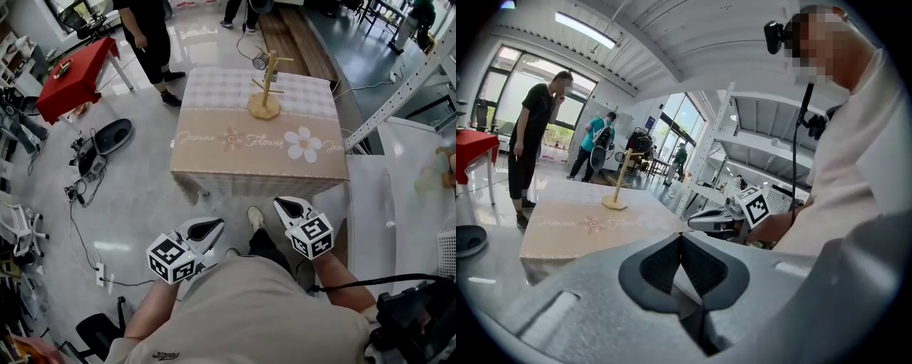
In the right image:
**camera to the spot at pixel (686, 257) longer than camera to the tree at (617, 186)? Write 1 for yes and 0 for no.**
0

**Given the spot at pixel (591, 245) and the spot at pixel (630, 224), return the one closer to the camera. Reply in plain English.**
Of the spot at pixel (591, 245) and the spot at pixel (630, 224), the camera is closer to the spot at pixel (591, 245).

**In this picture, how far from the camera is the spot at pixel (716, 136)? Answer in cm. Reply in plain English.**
The spot at pixel (716, 136) lies at roughly 74.0 cm from the camera.

